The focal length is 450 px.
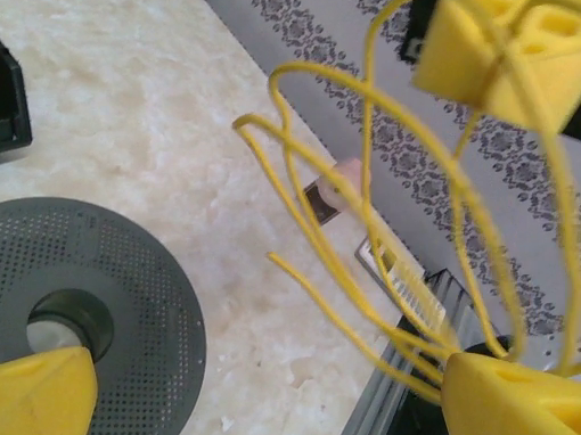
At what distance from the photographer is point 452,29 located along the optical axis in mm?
138

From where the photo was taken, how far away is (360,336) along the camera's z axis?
0.567 m

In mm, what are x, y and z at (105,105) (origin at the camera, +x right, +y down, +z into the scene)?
(-209, -127, 493)

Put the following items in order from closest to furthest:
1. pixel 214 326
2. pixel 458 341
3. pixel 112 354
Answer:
pixel 112 354 → pixel 214 326 → pixel 458 341

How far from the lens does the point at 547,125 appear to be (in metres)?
0.144

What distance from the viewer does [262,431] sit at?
41.2 centimetres

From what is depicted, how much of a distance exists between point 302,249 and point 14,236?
35.8cm

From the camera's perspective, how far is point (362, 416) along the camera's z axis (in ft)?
1.636

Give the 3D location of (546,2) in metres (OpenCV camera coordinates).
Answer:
(0.078, -0.066, 0.139)

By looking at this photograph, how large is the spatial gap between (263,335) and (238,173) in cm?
21.4

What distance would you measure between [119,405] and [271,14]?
69.7 centimetres

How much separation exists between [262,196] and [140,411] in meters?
0.344

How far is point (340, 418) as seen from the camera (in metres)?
0.479

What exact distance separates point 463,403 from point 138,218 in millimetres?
402

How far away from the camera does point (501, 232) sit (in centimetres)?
74.1

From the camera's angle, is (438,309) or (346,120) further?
(346,120)

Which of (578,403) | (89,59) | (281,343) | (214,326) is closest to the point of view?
(578,403)

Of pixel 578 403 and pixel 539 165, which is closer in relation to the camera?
pixel 578 403

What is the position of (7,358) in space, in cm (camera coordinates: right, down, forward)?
(-16.4, 8.2, 25.0)

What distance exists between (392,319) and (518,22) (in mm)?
538

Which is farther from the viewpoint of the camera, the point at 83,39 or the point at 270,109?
the point at 270,109

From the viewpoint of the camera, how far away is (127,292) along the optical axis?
0.321 meters

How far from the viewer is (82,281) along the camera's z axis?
0.303 meters
